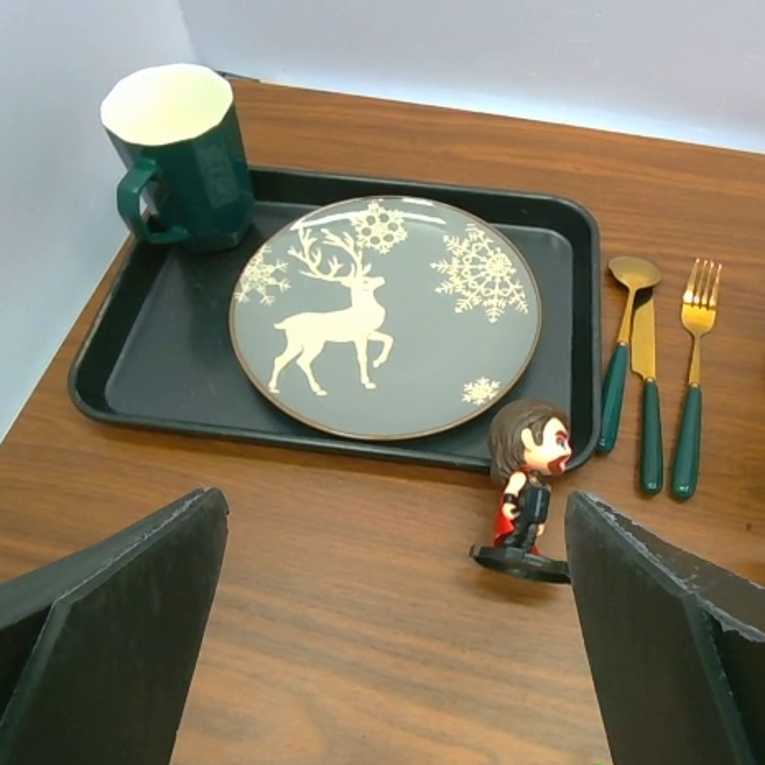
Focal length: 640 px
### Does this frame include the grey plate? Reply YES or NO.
YES

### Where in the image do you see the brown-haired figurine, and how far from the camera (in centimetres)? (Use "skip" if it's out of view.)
(x=530, y=491), 34.3 centimetres

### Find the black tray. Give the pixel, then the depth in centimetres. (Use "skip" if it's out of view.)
(x=125, y=338), 45.1 centimetres

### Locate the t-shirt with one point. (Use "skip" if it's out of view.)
skip

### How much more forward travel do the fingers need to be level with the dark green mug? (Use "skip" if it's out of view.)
approx. 30.7 centimetres

